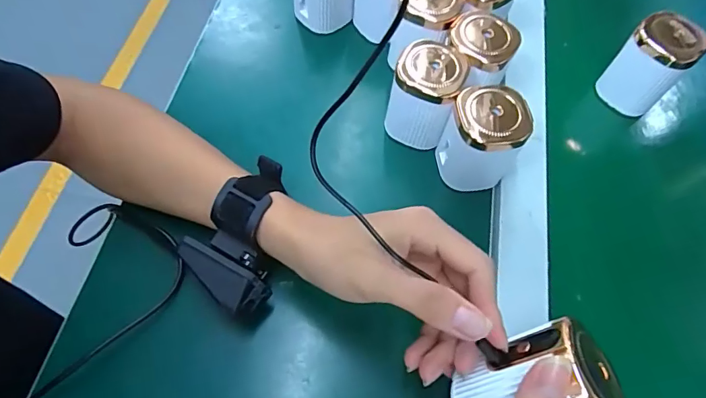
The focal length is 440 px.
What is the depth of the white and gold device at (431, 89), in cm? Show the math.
Edge pixels: (442, 44), (400, 144)
Real span ≈ 9.2 cm
Span in pixels = √((442 − 400)² + (144 − 44)²) = 108 px
Depth = focal length × real span ÷ span in pixels = 440 × 9.2 ÷ 108 = 37.5 cm
